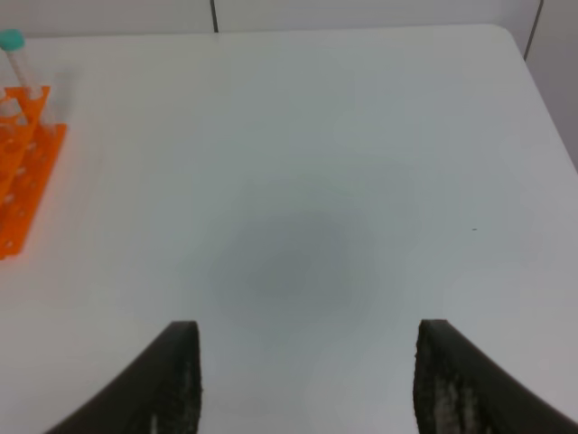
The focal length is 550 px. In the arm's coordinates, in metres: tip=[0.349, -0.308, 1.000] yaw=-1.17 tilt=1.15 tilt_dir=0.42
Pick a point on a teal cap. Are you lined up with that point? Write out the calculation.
Teal cap: pixel (11, 38)
Going straight down, the gripper lands: below the image
Error right in the image ≈ -0.225 m
Error up in the image ≈ 0.363 m
Image right, in the arm's axes = (cos(yaw), sin(yaw)) = (cos(-1.17), sin(-1.17)) = (0.390, -0.921)
Image up, in the arm's axes = (-sin(yaw), cos(yaw)) = (0.921, 0.390)
Move = error right × image right + error up × image up = -0.225 × (0.390, -0.921) + 0.363 × (0.921, 0.390) = (0.247, 0.349) m
Goal = tip + move = (0.349, -0.308) + (0.247, 0.349) = (0.596, 0.041) m
Length of the move = √(0.247² + 0.349²) = 0.428 m
Lined up (within 0.02 m)? 0.428 ≥ 0.02, so no
